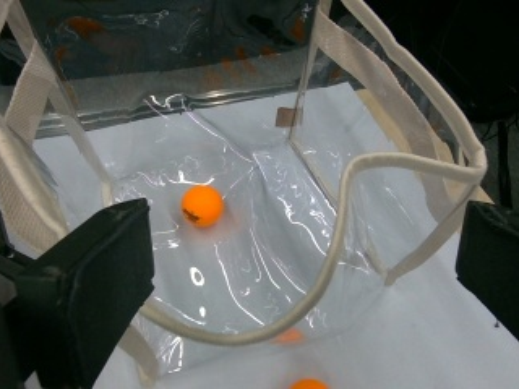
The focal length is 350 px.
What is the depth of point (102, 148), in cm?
38.7
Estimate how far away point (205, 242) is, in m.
0.346
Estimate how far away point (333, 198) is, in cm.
39.3
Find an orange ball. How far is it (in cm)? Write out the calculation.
Location: (203, 201)
Edges: (182, 205), (223, 205)
Apparent size = 223 - 182 = 41 px
Real size ≈ 3.9 cm
Depth = focal length × real size / apparent size = 350 × 3.9 / 41 = 33.3 cm
